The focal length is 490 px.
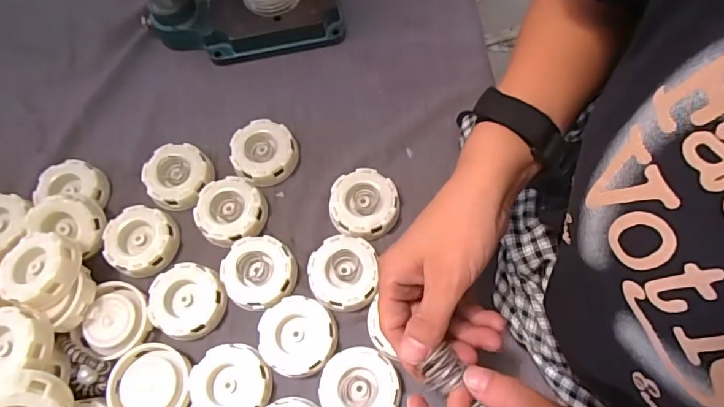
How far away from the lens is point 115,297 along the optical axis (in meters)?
0.412

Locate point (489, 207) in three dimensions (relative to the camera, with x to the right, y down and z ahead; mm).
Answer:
(76, 2, 291)

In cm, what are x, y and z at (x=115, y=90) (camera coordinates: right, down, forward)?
(-26.1, -12.0, 51.6)

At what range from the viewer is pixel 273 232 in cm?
45.2

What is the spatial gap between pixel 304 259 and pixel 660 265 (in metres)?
0.284

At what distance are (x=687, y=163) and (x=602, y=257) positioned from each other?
0.058 meters

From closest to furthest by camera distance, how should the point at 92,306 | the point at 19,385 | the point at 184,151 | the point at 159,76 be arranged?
the point at 19,385 → the point at 92,306 → the point at 184,151 → the point at 159,76

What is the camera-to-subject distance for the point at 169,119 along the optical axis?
0.496m

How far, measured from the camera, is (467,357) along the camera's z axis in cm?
30.4

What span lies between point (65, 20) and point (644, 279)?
61.9 cm

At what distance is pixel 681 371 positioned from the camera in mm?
205

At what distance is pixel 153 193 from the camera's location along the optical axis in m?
0.444

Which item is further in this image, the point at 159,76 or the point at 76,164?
the point at 159,76

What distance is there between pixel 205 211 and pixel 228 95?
0.457 ft

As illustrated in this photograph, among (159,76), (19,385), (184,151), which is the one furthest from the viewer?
(159,76)

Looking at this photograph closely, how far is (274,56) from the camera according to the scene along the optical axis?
0.516m

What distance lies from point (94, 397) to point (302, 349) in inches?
6.87

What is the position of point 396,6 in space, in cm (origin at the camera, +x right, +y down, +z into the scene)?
(3.8, -22.0, 54.4)

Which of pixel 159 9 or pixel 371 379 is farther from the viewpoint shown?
pixel 159 9

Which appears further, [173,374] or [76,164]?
[76,164]

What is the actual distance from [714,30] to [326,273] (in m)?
0.303

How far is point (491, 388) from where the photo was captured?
0.897 ft

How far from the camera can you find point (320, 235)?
428 millimetres
